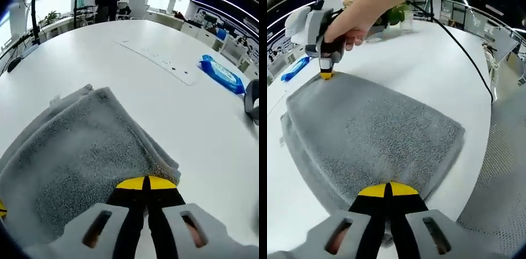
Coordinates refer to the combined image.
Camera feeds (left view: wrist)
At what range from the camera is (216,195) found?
0.108 m

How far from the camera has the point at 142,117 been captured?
16.1cm

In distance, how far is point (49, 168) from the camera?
0.109 meters

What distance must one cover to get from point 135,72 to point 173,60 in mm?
143

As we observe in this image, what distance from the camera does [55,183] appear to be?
0.102 m

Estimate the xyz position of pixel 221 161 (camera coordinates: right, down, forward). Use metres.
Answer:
(0.146, 0.053, 0.133)

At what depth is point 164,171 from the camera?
11.2 cm

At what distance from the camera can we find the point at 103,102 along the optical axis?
0.492ft

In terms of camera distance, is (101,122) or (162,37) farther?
(162,37)

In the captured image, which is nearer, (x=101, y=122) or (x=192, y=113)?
(x=101, y=122)

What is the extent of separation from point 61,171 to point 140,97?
0.511 ft

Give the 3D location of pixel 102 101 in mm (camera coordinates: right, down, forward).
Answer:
(-37, -38, 151)

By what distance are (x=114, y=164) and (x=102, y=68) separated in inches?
7.66

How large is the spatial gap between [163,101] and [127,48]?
21.6cm

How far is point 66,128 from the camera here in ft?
0.434

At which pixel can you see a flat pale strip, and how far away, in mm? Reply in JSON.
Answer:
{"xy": [158, 60], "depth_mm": 245}

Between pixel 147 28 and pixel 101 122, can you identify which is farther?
pixel 147 28

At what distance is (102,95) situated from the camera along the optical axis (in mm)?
155
